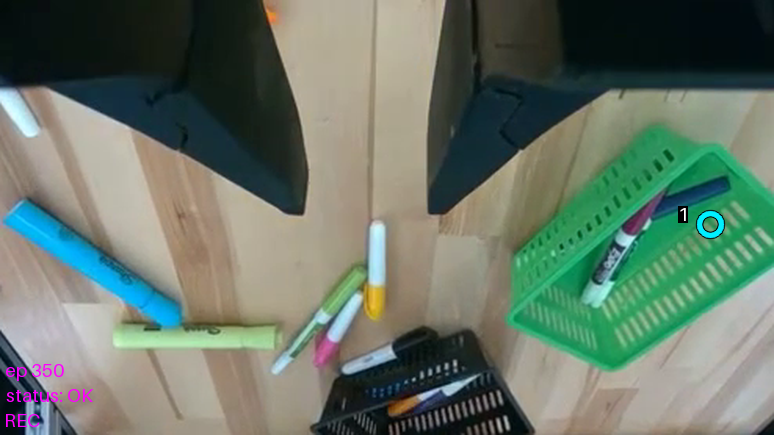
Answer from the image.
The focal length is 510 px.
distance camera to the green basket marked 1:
33.8 cm
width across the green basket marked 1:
15.3 cm
